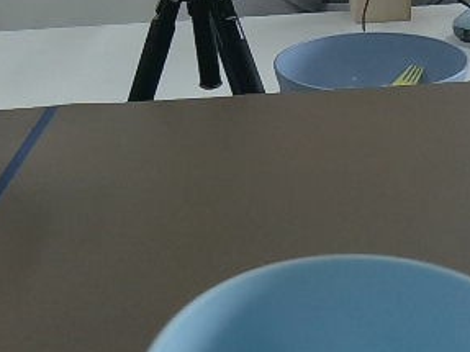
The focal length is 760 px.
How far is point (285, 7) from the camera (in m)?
1.473
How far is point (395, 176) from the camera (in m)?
0.521
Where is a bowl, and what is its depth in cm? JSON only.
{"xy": [361, 59], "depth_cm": 84.6}
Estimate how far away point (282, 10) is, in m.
1.467
